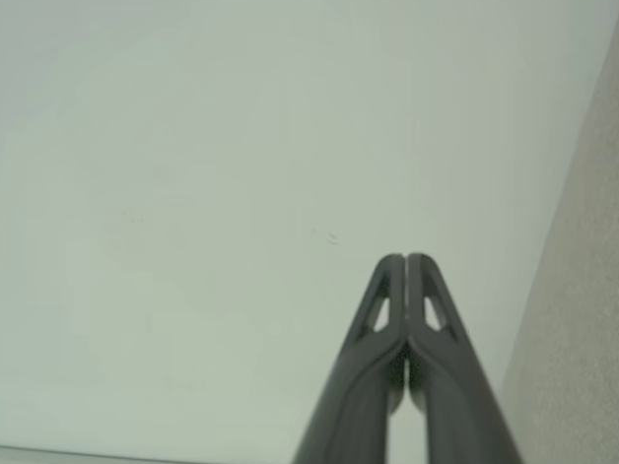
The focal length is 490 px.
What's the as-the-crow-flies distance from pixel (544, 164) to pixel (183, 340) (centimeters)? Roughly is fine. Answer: approx. 59 centimeters
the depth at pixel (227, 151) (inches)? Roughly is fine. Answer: approx. 24 inches
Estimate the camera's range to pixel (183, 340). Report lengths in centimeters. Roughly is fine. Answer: approx. 79 centimeters
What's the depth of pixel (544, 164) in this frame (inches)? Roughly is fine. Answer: approx. 22 inches
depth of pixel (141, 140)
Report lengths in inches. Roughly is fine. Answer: approx. 24 inches
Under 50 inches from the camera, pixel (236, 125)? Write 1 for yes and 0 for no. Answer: 1
